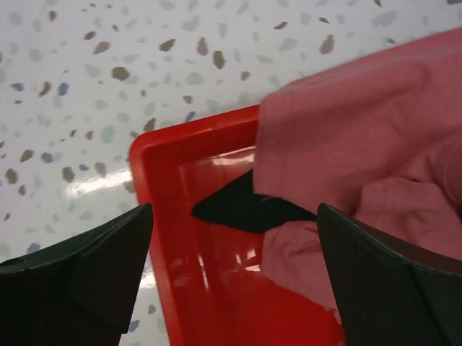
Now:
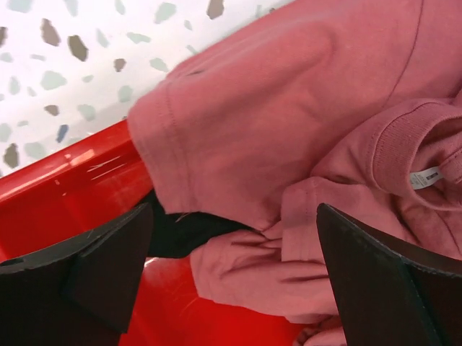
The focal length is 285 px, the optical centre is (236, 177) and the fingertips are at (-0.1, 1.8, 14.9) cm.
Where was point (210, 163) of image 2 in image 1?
[304, 156]
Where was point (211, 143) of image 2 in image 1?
[310, 139]
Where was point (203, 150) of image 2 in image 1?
[302, 143]
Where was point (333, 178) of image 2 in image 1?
[410, 179]
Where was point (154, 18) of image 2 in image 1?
[279, 47]
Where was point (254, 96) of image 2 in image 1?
[355, 107]
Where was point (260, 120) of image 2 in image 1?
[353, 128]
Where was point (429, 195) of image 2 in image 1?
out of view
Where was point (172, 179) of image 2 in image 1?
[270, 163]
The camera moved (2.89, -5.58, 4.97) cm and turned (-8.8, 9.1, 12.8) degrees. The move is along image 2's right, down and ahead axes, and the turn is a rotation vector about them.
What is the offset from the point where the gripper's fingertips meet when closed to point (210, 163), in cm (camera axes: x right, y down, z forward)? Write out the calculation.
In image 1: (304, 156)
Lens distortion: small
With the camera's turn undone = (304, 156) rotated by (8.8, -9.1, -12.8) degrees = (248, 103)
Shift in y = 103 - 163 = -60 px
Pixels from centre = 103 - 177 = -74 px
Depth = (focal length * move down - pixels from centre * move ahead) / shift = (285 * (-5.58) - (-74) * 4.97) / (-60) = (-1590.3 - (-367.78)) / (-60) = -1222.52 / (-60) = 20.4 cm
Right of the camera = (x - centre x) * depth / focal length = (210 - 236) * 20.4 / 285 = -1.9 cm
Down from the camera = (y - centre y) * depth / focal length = (163 - 177) * 20.4 / 285 = -1.0 cm
From the fingertips = (right, down, depth) - fingertips = (-1.9, -1.0, 20.4) - (-0.1, 1.8, 14.9) = (-1.8, -2.8, 5.5) cm
Is that point where the fingertips would close? no
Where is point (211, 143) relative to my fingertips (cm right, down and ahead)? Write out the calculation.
In image 1: (310, 139)
Lens distortion: small
With the camera's turn undone = (310, 139) rotated by (8.8, -9.1, -12.8) degrees = (250, 84)
Shift in y = 84 - 143 = -59 px
Pixels from centre = 84 - 177 = -93 px
Depth = (focal length * move down - pixels from centre * move ahead) / shift = (285 * (-5.58) - (-93) * 4.97) / (-59) = (-1590.3 - (-462.21)) / (-59) = -1128.09 / (-59) = 19.1 cm
Right of the camera = (x - centre x) * depth / focal length = (211 - 236) * 19.1 / 285 = -1.7 cm
Down from the camera = (y - centre y) * depth / focal length = (143 - 177) * 19.1 / 285 = -2.3 cm
From the fingertips = (right, down, depth) - fingertips = (-1.7, -2.3, 19.1) - (-0.1, 1.8, 14.9) = (-1.6, -4.1, 4.2) cm
Is that point where the fingertips would close? no
